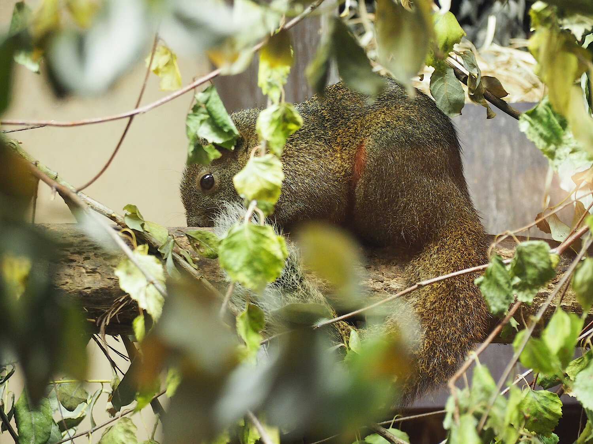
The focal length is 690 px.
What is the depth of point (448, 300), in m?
0.58
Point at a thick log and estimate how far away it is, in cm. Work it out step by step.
Location: (105, 290)
Opposite edges: (55, 273), (570, 290)
Size in the image = √((570 - 55)² + (290 - 273)²) = 515 px
True size ≈ 38.3 cm
Distance from the camera = focal length · true size / size in the image = 690 · 38.3 / 515 = 51.3 cm
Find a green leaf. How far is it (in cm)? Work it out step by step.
Location: (353, 61)
Opposite edges: (333, 19), (373, 96)
Size in the image = √((373 - 333)² + (96 - 19)²) = 87 px
True size ≈ 4.2 cm
Distance from the camera = focal length · true size / size in the image = 690 · 4.2 / 87 = 33.3 cm
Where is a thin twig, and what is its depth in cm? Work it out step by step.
Location: (403, 293)
Opposite edges: (314, 327), (487, 263)
Size in the image = √((487 - 314)² + (327 - 263)²) = 184 px
True size ≈ 11.5 cm
Distance from the camera = focal length · true size / size in the image = 690 · 11.5 / 184 = 43.1 cm
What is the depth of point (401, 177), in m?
0.62
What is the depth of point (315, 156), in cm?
70.9
